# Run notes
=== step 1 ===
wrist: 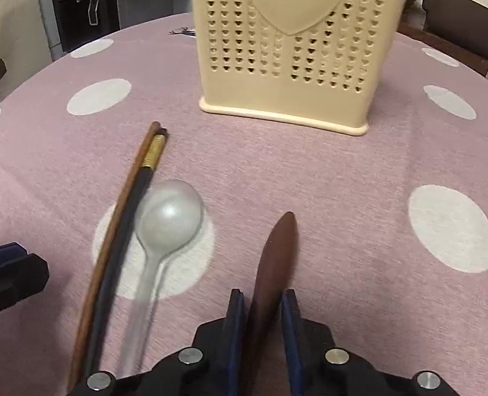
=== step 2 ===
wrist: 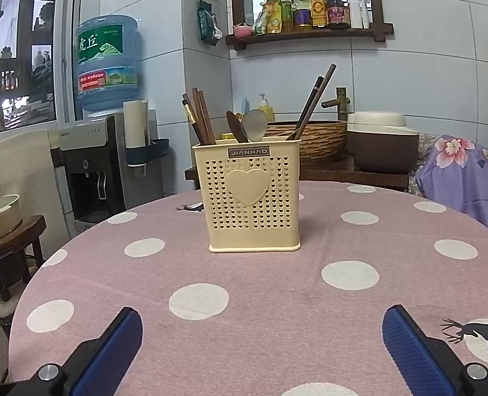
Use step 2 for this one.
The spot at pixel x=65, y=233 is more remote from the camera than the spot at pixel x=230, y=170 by 29.7 inches.
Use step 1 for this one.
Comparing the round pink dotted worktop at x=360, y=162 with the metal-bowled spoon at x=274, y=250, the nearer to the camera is the metal-bowled spoon.
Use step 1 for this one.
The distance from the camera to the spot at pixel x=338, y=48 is 6.7 inches.
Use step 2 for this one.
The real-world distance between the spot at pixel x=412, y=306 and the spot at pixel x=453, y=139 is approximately 30.2 inches.
